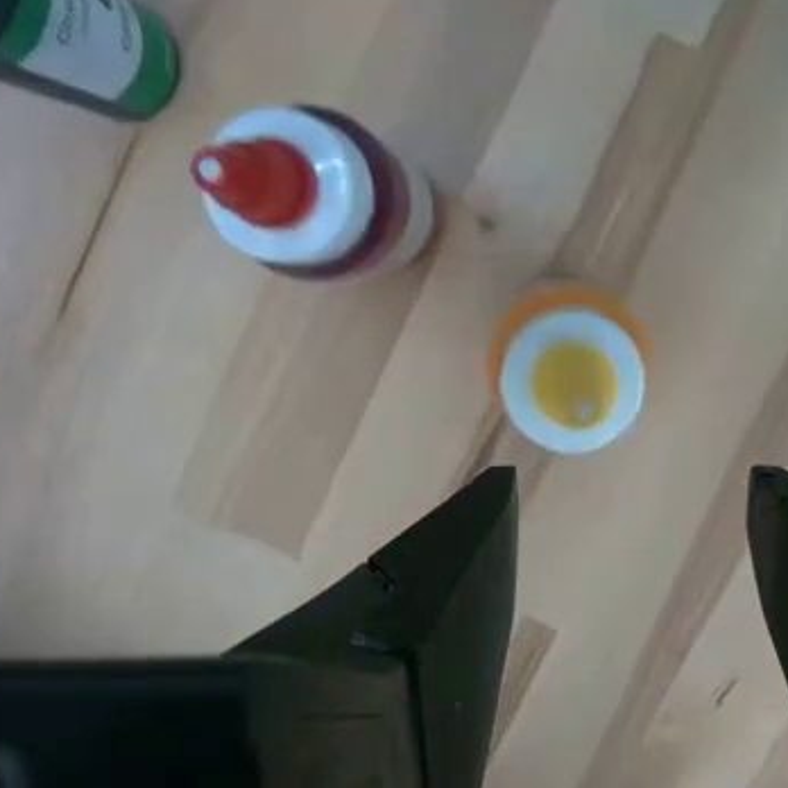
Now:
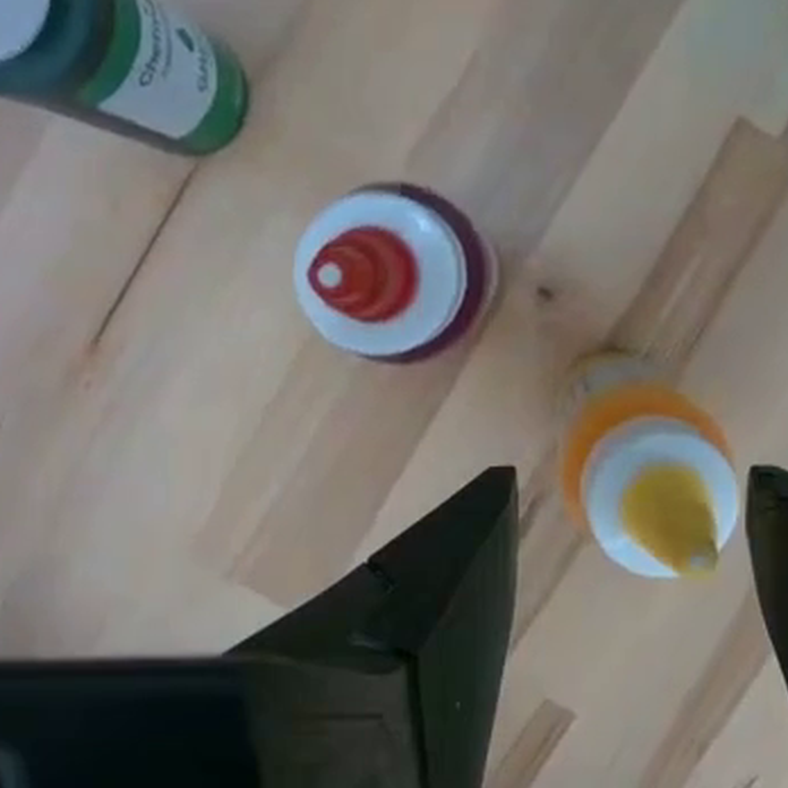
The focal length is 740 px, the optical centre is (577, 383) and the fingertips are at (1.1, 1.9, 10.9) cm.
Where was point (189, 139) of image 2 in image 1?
[122, 100]
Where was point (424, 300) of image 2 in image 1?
[327, 206]
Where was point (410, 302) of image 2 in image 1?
[312, 208]
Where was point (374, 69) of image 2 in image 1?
[296, 18]
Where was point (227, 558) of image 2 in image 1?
[209, 506]
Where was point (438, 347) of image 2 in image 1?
[360, 260]
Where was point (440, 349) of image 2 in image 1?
[364, 263]
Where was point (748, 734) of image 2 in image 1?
[725, 632]
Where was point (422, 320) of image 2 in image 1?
[327, 224]
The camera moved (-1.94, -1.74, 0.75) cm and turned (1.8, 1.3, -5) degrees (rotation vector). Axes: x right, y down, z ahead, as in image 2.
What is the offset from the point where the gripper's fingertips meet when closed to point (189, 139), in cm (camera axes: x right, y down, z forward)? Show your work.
Same point in image 1: (122, 100)
Lens distortion: small
With the camera's turn undone = (122, 100) rotated by (-1.8, -1.3, 5) degrees = (130, 83)
Parallax in x = 130 - 189 = -59 px
Pixels from centre = 130 - 577 = -447 px
Depth = (focal length · move right - pixels from centre · move ahead) / parallax = (740 · (-1.94) - (-447) · 0.75) / (-59) = (-1435.6 - (-335.25)) / (-59) = -1100.35 / (-59) = 18.6 cm
Right of the camera ≈ -9.9 cm
Down from the camera ≈ -6.2 cm
From the fingertips = (right, down, depth) - fingertips = (-9.9, -6.2, 18.6) - (1.1, 1.9, 10.9) = (-11.0, -8.1, 7.7) cm
Between the fingers? no
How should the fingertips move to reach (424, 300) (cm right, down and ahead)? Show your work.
Same point in image 1: (327, 206)
Lens distortion: small
With the camera's turn undone = (327, 206) rotated by (-1.8, -1.3, 5) degrees = (326, 207)
Parallax in x = 326 - 424 = -98 px
Pixels from centre = 326 - 577 = -251 px
Depth = (focal length · move right - pixels from centre · move ahead) / parallax = (740 · (-1.94) - (-251) · 0.75) / (-98) = (-1435.6 - (-188.25)) / (-98) = -1247.35 / (-98) = 12.7 cm
Right of the camera = (x - centre x) · depth / focal length = (424 - 577) · 12.7 / 740 = -2.6 cm
Down from the camera = (y - centre y) · depth / focal length = (300 - 383) · 12.7 / 740 = -1.4 cm
From the fingertips = (right, down, depth) - fingertips = (-2.6, -1.4, 12.7) - (1.1, 1.9, 10.9) = (-3.7, -3.3, 1.8) cm
Between the fingers? no
